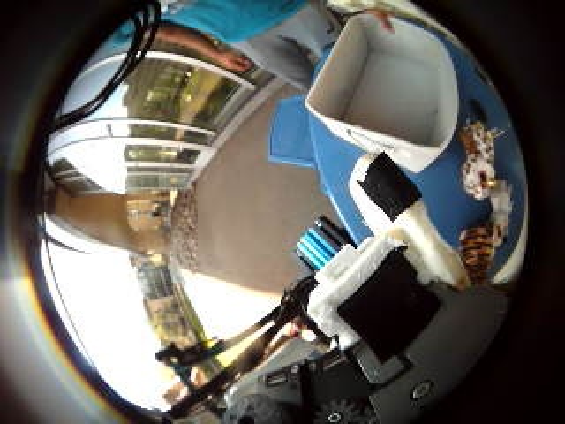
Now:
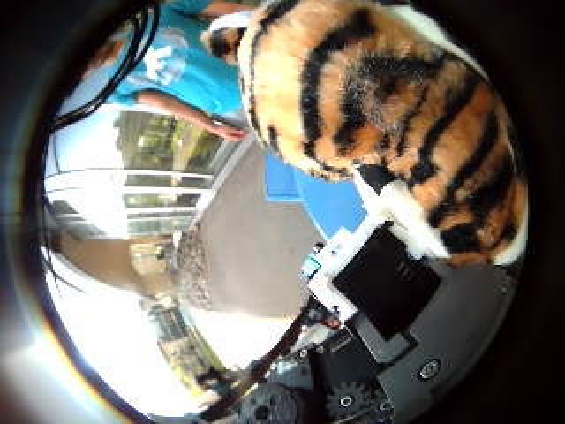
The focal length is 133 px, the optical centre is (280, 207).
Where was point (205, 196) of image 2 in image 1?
[205, 154]
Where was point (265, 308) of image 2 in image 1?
[250, 277]
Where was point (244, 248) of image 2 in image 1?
[238, 212]
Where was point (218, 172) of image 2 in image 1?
[222, 128]
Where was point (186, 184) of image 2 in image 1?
[188, 139]
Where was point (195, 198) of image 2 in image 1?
[194, 156]
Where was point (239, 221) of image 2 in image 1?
[236, 184]
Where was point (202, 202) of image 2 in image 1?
[201, 159]
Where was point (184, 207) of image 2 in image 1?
[183, 164]
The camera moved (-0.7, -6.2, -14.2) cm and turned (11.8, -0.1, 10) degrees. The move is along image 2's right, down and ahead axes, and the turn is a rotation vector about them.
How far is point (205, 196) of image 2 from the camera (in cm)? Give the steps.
Match in image 1: (205, 154)
Lens distortion: too large to triangulate
Depth ≈ 271.3 cm
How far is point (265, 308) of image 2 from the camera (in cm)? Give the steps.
Match in image 1: (250, 277)
Lens distortion: too large to triangulate
Depth ≈ 181.9 cm
